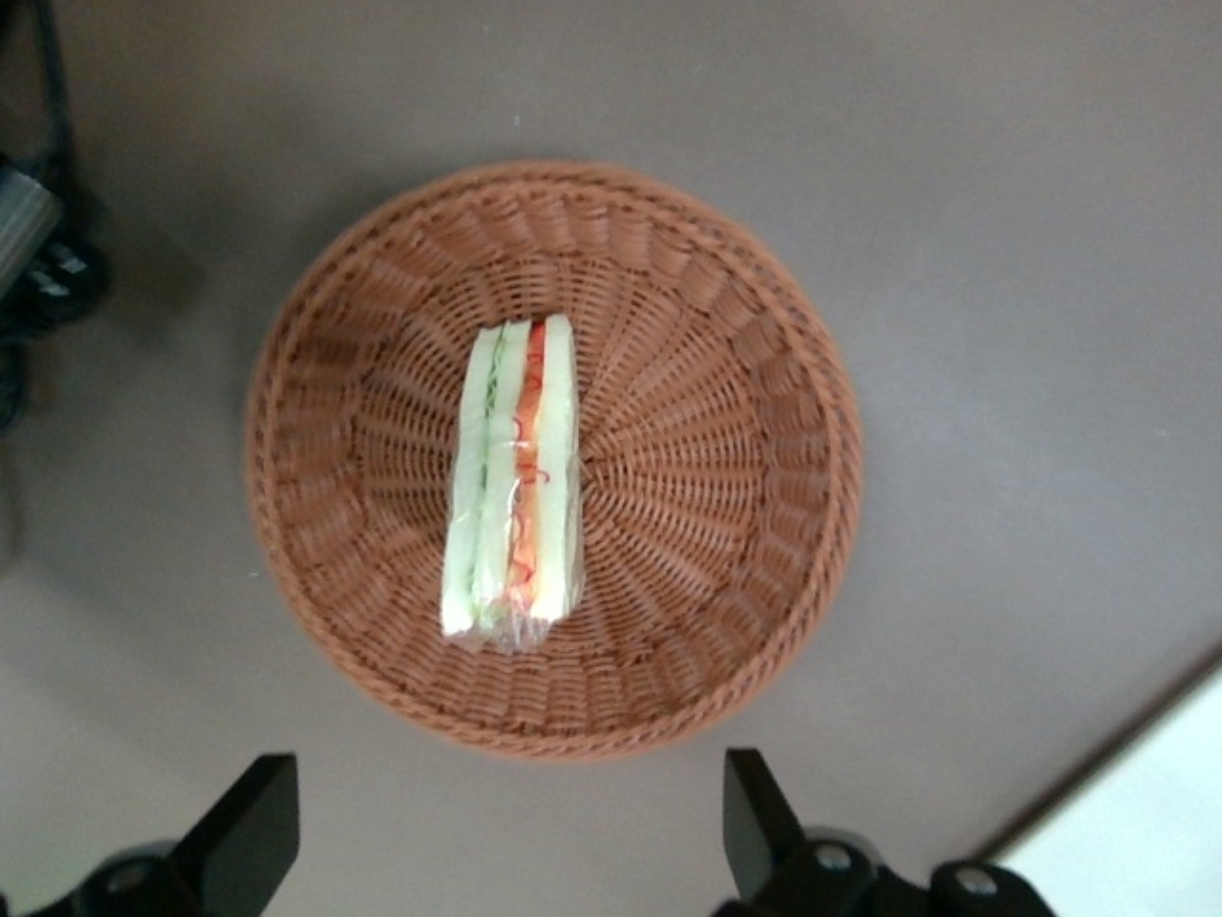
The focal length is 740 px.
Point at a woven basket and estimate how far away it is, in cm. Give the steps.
Location: (718, 415)
Opposite edges: (249, 460), (860, 460)
Apparent span = 860 − 249 = 611 px
Real span ≈ 29.0 cm
Depth = focal length × real span / apparent span = 740 × 29.0 / 611 = 35.1 cm
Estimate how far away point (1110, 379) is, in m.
0.382
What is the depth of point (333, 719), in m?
0.450
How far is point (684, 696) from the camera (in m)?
0.384
